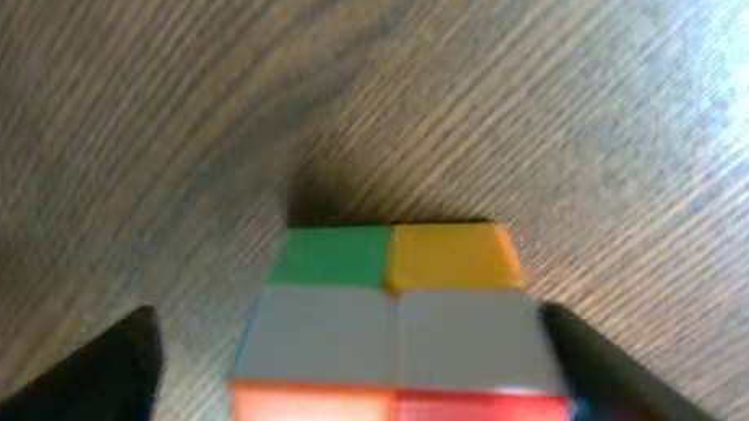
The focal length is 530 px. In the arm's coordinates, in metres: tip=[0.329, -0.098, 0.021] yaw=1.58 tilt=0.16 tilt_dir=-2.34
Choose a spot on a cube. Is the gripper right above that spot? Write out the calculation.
Cube: at (456, 256)
Where the gripper would land: (333, 335)
Offset right in the picture ≈ 0.023 m
Offset up in the picture ≈ 0.009 m
Picture right, in the arm's axes = (cos(yaw), sin(yaw)) = (cos(1.58), sin(1.58)) = (-0.009, 1.000)
Picture up, in the arm's axes = (-sin(yaw), cos(yaw)) = (-1.000, -0.009)
Move = offset right × picture right + offset up × picture up = 0.023 × (-0.009, 1.000) + 0.009 × (-1.000, -0.009) = (-0.009, 0.023) m
New position = tip + move = (0.329, -0.098) + (-0.009, 0.023) = (0.320, -0.075) m
Distance to move = √((-0.009)² + 0.023²) = 0.025 m
Lined up (within 0.02 m)? 0.025 ≥ 0.02, so no
